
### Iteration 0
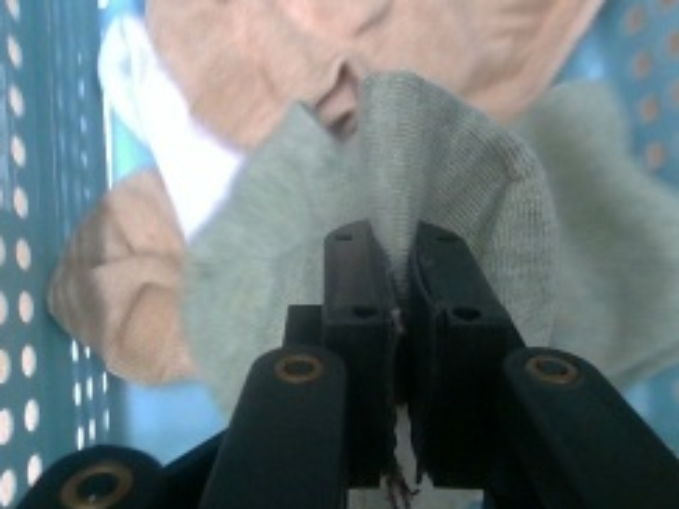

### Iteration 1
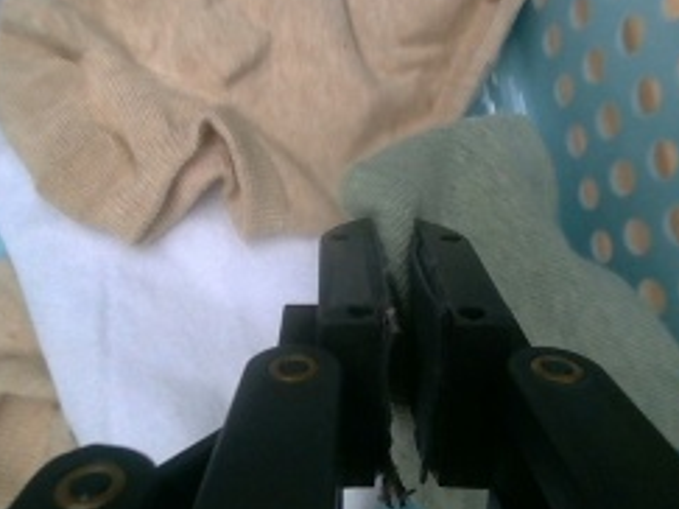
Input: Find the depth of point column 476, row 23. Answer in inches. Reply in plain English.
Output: It's roughly 7 inches from the lens.
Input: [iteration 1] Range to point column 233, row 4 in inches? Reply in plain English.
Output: Its depth is about 6 inches.
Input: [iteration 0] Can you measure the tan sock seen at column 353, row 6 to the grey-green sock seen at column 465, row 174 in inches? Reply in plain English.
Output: About 3 inches apart.
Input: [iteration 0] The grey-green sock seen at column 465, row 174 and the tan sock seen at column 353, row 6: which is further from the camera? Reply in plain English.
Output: My answer is the tan sock.
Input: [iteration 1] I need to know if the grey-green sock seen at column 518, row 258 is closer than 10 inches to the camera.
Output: yes
